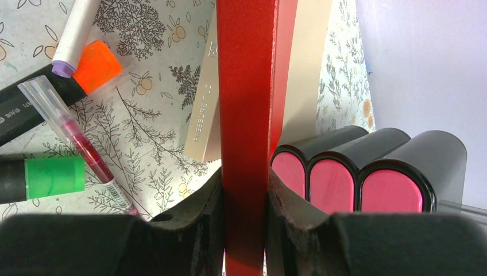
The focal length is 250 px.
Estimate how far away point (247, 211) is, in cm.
10.7
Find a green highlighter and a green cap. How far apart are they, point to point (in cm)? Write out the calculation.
Green highlighter: pixel (38, 177), depth ≈ 15.8 cm
Green cap: pixel (54, 175), depth ≈ 16.3 cm
Difference across the image ≈ 0.6 cm
Depth difference = 16.3 - 15.8 = 0.5 cm
Distance = √(difference across the image² + depth difference²) = √(0.6² + 0.5²) = 0.8 cm
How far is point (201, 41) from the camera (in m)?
0.248
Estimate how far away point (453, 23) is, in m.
0.395
